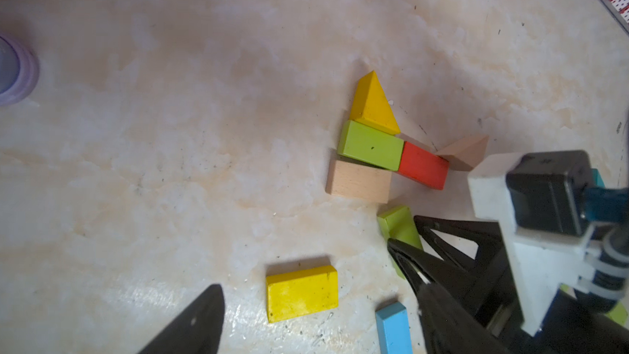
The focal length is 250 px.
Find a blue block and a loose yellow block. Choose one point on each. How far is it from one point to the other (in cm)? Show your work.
Blue block: pixel (393, 339), depth ≈ 23.5 cm
Loose yellow block: pixel (301, 293), depth ≈ 20.3 cm
Difference in the image plane ≈ 10.3 cm
Depth difference = 23.5 − 20.3 = 3.2 cm
Distance = √(difference in the image plane² + depth difference²) = √(10.3² + 3.2²) = 10.8 cm
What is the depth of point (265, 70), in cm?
20.8
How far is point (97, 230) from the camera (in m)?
0.169
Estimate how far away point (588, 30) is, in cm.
37.1
